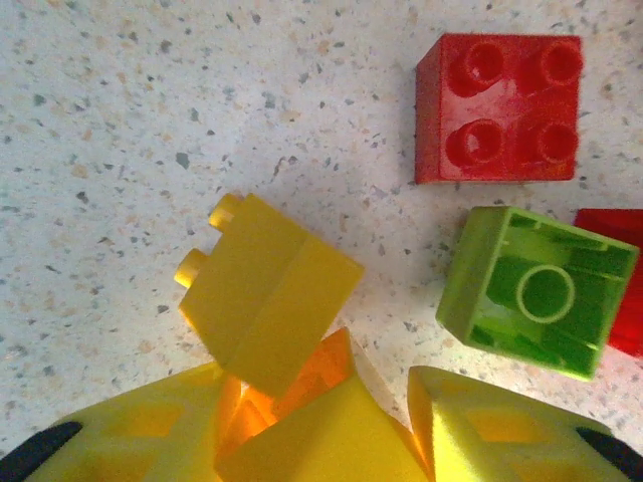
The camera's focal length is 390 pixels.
**Question:** Depth of the surface at (553,332) from the viewer? A rough figure will do.
**Answer:** 10 centimetres.

**Question:** The surface at (131,163) is how far from the surface at (199,272)? A rough figure will do.
**Answer:** 4 centimetres.

**Question:** The surface at (342,390) closer than 4 centimetres to the lens?
**Answer:** No.

**Question:** How far away from the viewer does the surface at (489,312) sit? A rough figure will do.
**Answer:** 10 centimetres.

